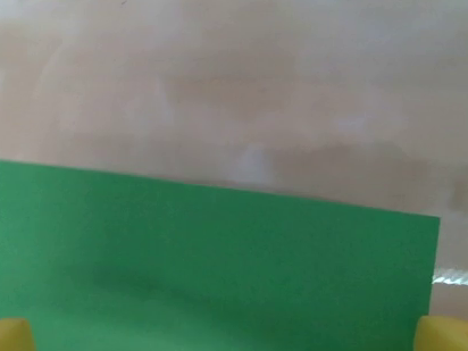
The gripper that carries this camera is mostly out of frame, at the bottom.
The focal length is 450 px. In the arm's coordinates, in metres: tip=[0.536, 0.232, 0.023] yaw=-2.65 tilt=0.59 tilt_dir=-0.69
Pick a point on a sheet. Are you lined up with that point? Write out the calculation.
Sheet: at (199, 291)
Going straight down, the gripper lands at: (233, 327)
Offset right in the picture: about -0.008 m
Offset up in the picture: about 0.008 m
Picture right, in the arm's axes = (cos(yaw), sin(yaw)) = (cos(-2.65), sin(-2.65)) = (-0.882, -0.472)
Picture up, in the arm's axes = (-sin(yaw), cos(yaw)) = (0.472, -0.882)
Move = offset right * picture right + offset up * picture up = -0.008 * (-0.882, -0.472) + 0.008 * (0.472, -0.882) = (0.011, -0.003) m
Goal = tip + move = (0.536, 0.232) + (0.011, -0.003) = (0.547, 0.229) m
Length of the move = sqrt(0.011^2 + (-0.003)^2) = 0.011 m
Lined up (within 0.02 m)? 0.011 < 0.02, so yes
